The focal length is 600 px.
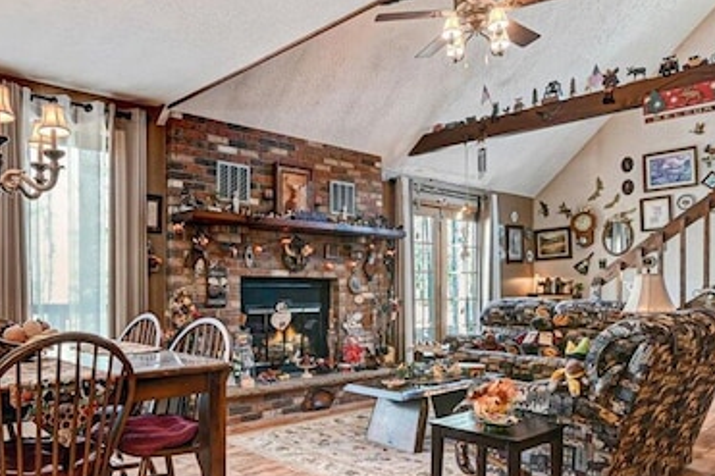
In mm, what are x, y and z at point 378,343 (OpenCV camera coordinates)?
(211, 1181, 6612)

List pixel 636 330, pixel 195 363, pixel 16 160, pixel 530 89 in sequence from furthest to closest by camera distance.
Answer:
pixel 530 89, pixel 16 160, pixel 636 330, pixel 195 363

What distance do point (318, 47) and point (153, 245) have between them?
7.34 ft

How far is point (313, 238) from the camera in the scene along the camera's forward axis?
5984 millimetres

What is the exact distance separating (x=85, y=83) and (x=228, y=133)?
1.40 m

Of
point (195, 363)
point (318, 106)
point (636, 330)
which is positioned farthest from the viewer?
point (318, 106)

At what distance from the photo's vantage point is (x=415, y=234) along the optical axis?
7470 millimetres

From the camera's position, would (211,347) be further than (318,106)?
No

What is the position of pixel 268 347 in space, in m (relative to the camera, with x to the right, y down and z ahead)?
(-0.86, 1.06, 5.60)

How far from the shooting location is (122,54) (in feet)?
12.3

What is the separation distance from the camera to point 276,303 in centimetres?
571

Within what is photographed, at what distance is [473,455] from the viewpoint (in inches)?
142

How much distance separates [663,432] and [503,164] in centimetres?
531

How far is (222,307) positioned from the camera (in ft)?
16.8

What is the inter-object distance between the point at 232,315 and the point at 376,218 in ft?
6.82

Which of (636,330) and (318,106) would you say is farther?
(318,106)

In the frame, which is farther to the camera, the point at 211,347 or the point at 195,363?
the point at 211,347

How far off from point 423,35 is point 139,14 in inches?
127

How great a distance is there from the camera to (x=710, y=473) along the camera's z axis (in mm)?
3737

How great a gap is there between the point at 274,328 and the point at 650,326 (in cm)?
352

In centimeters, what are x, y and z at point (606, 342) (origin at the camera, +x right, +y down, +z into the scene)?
(113, 49, 291)

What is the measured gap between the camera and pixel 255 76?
5.14 meters

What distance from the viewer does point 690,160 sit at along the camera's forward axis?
8079 mm
